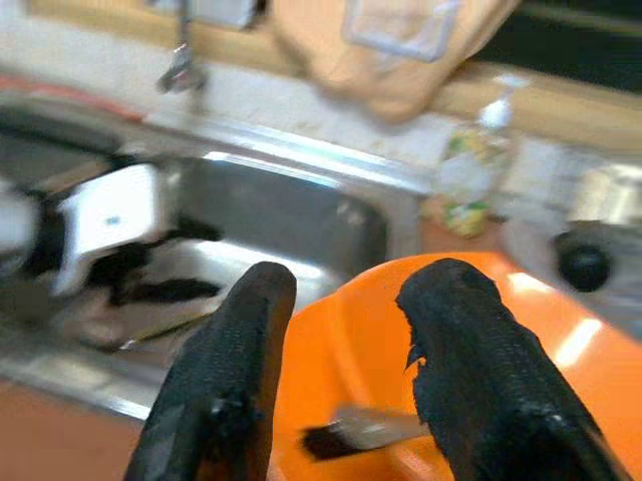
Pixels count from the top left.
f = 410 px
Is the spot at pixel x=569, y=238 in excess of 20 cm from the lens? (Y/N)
Y
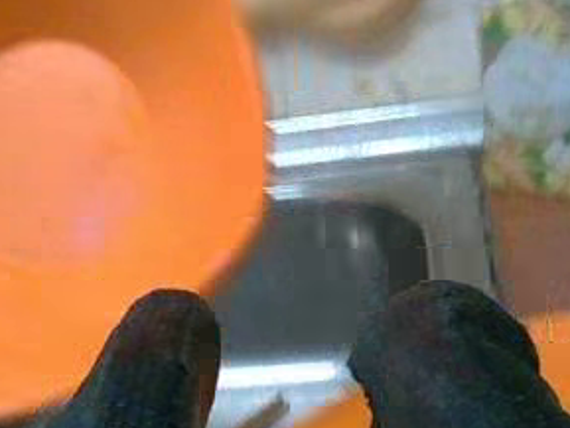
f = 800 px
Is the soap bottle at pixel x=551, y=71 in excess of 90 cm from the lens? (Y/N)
N
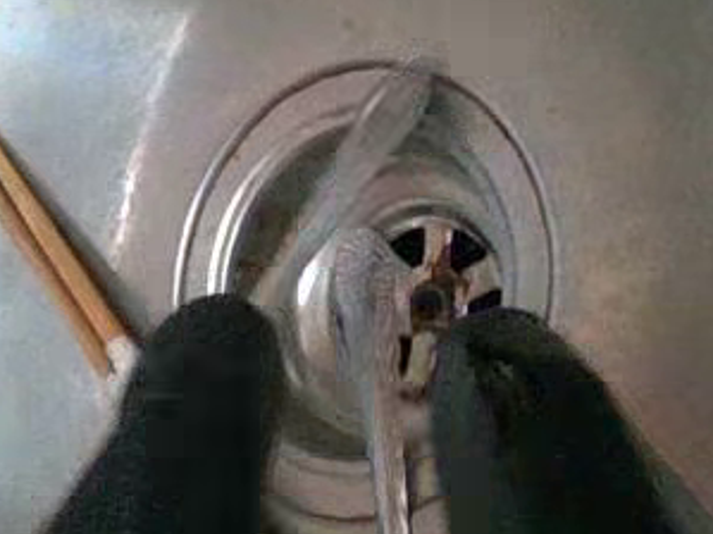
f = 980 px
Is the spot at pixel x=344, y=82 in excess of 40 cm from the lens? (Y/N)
N
